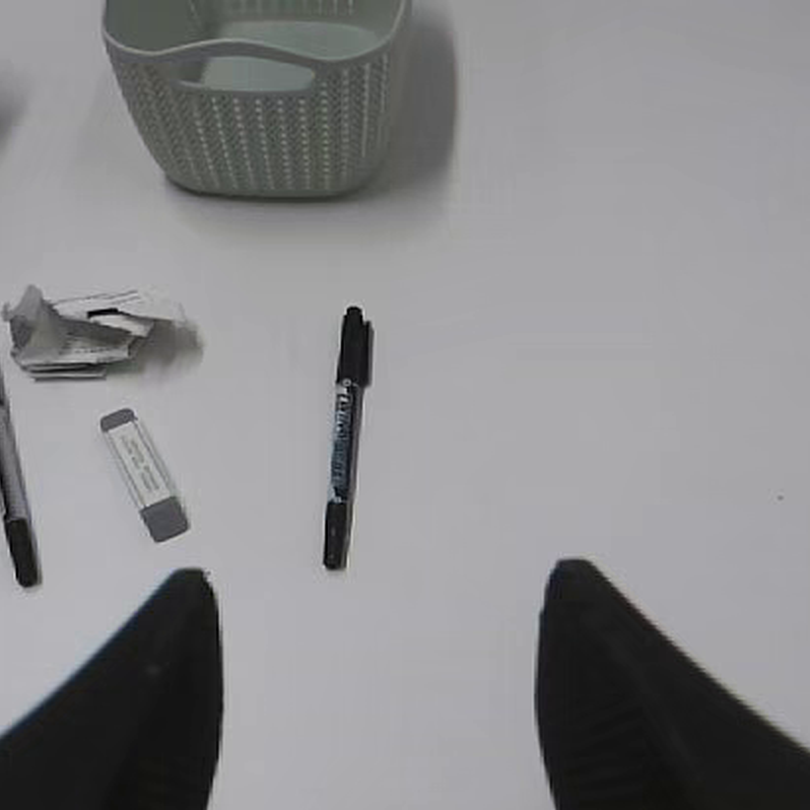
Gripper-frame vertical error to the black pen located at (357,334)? It's 2.7 inches down.
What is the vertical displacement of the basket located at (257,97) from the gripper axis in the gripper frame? Just 1.2 inches up.
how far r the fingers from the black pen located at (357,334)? roughly 13.1 inches
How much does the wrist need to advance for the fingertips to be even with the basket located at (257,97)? Approximately 15.0 inches.
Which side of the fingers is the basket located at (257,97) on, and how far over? About 2.1 inches left.
